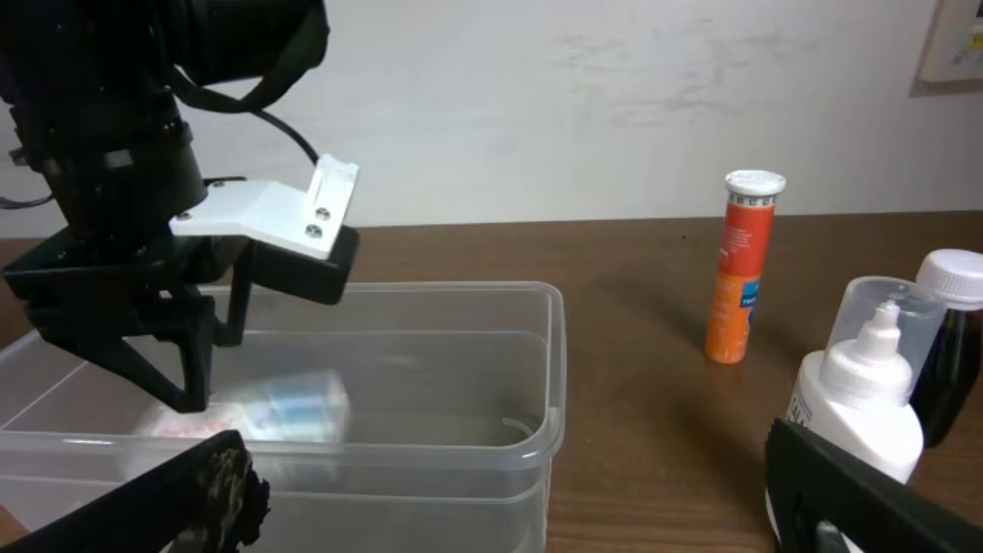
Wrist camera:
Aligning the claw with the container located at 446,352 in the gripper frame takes 28 mm left and 107 mm down.
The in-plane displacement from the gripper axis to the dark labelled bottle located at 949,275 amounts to 229 mm right and 31 mm down.
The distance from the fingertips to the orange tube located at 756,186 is 280 mm.
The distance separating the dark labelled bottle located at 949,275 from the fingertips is 277 mm.
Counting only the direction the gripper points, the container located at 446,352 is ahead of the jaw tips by 199 mm.
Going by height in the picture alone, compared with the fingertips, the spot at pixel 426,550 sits lower.
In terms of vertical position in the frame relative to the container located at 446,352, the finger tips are further down.
